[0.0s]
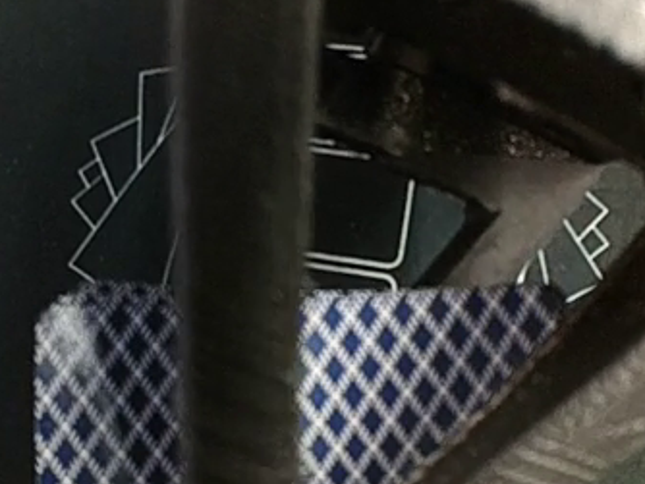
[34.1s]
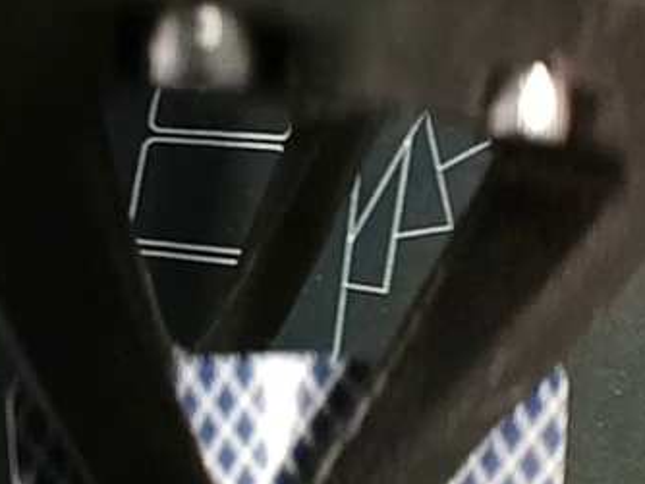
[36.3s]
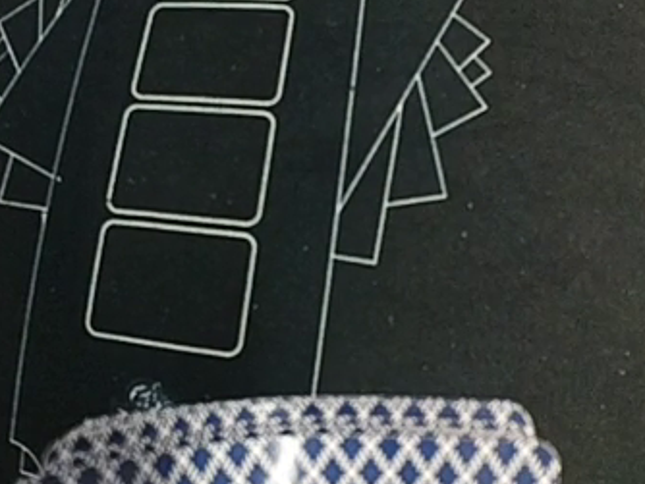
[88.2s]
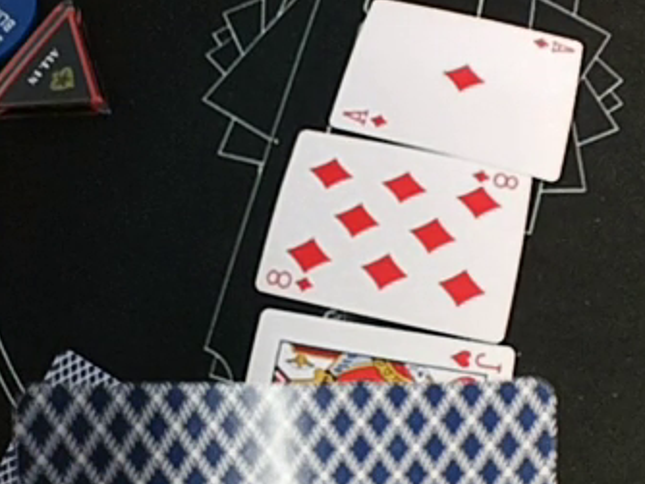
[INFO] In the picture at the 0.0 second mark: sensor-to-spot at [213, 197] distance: 44 mm
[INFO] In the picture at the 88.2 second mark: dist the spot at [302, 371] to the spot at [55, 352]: 94 mm
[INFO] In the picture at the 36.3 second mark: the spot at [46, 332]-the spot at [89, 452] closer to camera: the spot at [89, 452]
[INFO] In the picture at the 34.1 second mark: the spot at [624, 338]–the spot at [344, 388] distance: 133 mm
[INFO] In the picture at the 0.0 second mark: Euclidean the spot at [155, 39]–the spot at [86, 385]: 173 mm
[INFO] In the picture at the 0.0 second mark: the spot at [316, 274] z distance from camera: 180 mm
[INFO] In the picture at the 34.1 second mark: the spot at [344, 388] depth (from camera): 68 mm
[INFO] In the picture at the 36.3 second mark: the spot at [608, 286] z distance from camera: 163 mm
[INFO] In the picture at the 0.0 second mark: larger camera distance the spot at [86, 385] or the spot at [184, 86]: the spot at [86, 385]
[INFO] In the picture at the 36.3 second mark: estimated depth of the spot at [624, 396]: 157 mm
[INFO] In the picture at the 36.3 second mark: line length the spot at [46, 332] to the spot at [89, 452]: 126 mm
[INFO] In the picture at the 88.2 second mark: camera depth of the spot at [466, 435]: 65 mm
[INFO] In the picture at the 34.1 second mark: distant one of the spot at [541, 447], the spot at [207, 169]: the spot at [207, 169]
